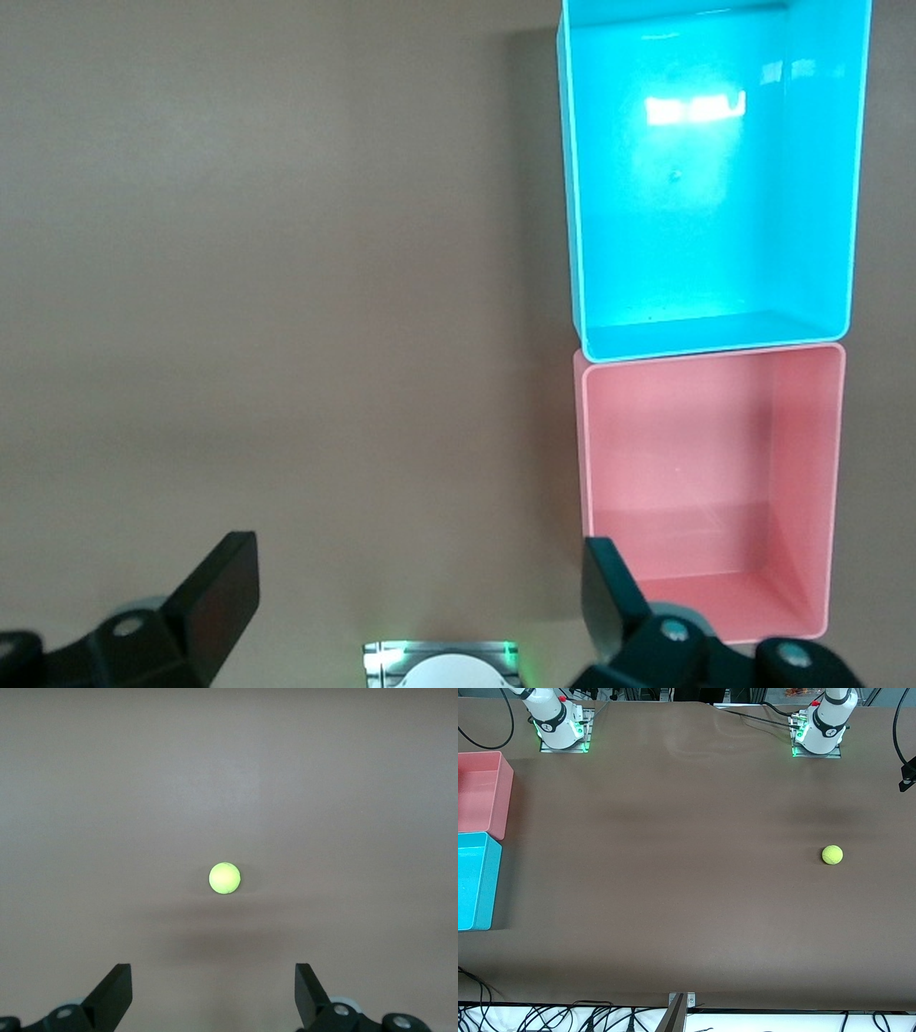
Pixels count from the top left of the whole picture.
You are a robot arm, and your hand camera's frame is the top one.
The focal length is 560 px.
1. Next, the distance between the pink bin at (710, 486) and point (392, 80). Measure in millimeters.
~560 mm
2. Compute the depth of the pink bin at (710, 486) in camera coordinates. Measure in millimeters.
~636 mm
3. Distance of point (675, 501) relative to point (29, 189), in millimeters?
~784 mm
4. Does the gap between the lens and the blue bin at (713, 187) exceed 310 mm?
yes
